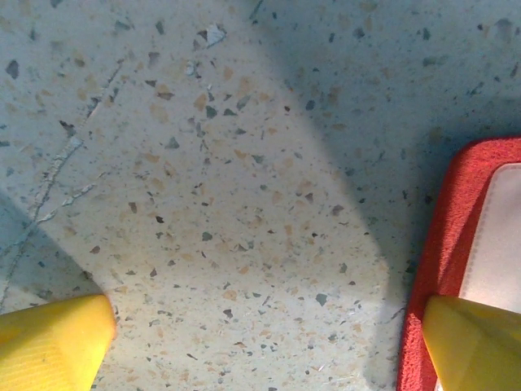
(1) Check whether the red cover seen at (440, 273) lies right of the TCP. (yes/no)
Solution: Yes
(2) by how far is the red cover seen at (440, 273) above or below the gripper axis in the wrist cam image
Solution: Up by 14 mm
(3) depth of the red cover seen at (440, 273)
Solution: 87 mm
